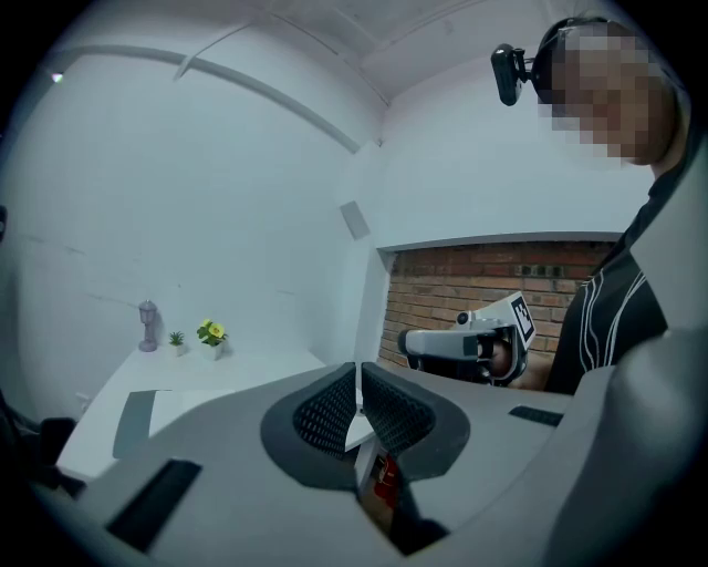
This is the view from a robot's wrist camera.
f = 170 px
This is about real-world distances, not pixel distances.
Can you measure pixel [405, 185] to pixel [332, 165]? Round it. 46 centimeters
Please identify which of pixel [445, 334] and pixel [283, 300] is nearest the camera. Pixel [445, 334]
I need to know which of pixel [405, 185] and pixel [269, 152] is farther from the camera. Pixel [405, 185]
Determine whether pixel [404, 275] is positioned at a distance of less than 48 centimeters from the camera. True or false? False
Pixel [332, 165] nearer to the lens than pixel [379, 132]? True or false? True
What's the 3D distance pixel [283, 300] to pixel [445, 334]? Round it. 77 centimeters
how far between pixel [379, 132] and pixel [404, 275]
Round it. 119 centimeters
